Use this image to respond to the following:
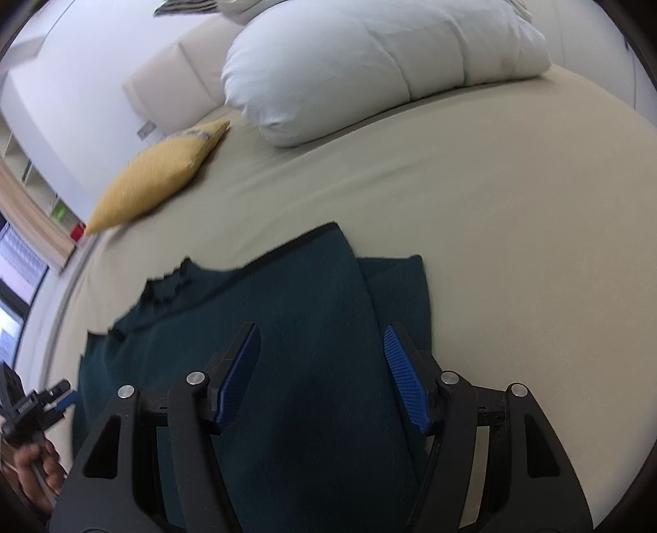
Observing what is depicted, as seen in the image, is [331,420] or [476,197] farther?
[476,197]

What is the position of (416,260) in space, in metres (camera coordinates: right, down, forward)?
(0.055, -0.003, 0.145)

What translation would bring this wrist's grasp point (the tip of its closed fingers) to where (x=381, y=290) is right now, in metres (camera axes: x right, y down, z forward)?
(0.032, -0.022, 0.014)

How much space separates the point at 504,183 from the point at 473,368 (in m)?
0.14

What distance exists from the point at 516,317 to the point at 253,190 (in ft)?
0.94

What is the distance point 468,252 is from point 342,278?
8.0cm

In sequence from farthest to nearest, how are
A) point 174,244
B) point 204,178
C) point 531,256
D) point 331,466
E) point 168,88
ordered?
point 168,88 → point 204,178 → point 174,244 → point 531,256 → point 331,466

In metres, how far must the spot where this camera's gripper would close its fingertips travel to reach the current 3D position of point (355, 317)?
0.02

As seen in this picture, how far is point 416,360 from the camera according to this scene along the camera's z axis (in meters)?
0.08

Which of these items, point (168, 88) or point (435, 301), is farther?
point (168, 88)

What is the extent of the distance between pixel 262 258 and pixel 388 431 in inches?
5.97

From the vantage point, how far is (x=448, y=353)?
10.8 cm

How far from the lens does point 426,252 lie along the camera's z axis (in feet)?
0.48

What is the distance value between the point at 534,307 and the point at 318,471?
137 millimetres

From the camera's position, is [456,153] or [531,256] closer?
[531,256]

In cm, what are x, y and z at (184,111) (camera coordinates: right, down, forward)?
(-92.5, -102.2, 126.1)

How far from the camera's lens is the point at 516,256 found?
11.9 cm

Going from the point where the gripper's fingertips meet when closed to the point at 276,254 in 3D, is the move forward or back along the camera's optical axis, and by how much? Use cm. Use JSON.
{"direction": "forward", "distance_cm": 6.4}

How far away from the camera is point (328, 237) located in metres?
0.18

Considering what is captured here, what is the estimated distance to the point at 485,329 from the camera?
4.18 inches

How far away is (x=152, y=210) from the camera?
46.8cm

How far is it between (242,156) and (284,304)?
337 millimetres

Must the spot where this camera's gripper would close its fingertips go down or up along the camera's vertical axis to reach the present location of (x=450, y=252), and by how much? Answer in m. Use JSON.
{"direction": "up", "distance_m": 0.044}

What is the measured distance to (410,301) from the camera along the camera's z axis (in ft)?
0.43

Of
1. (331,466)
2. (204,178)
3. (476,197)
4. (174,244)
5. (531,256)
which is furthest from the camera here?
(204,178)

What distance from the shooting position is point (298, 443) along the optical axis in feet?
0.33

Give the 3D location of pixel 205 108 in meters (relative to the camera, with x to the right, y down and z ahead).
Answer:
(-0.758, -1.010, 1.266)
